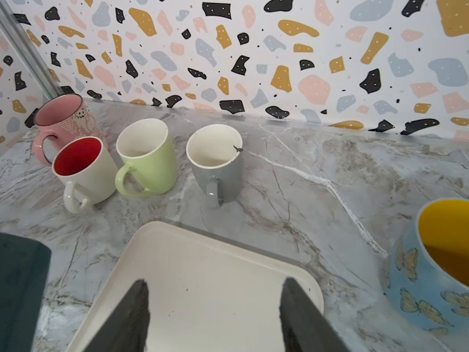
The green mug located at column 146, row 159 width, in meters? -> About 0.086 meters
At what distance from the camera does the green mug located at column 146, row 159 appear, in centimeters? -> About 38.1 centimeters
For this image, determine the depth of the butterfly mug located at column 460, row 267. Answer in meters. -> About 0.277 meters
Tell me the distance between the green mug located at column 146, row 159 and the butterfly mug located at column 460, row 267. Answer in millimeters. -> About 390 millimeters
